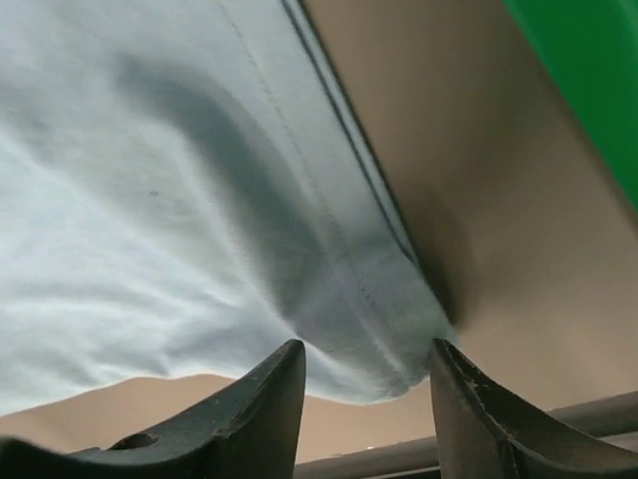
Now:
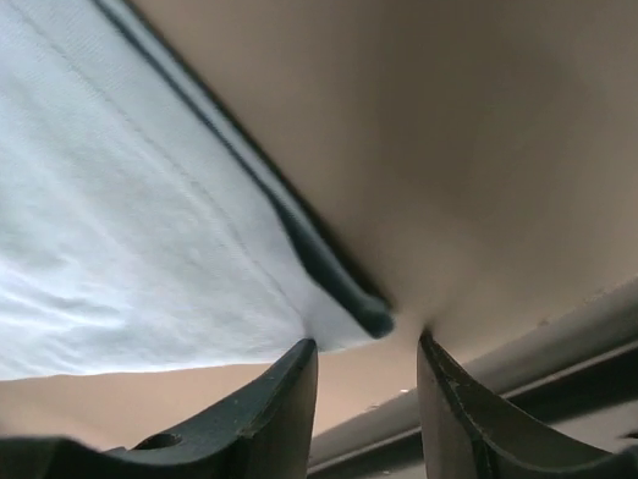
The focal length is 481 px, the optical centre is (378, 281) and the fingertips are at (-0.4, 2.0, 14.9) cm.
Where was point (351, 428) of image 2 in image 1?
[336, 463]
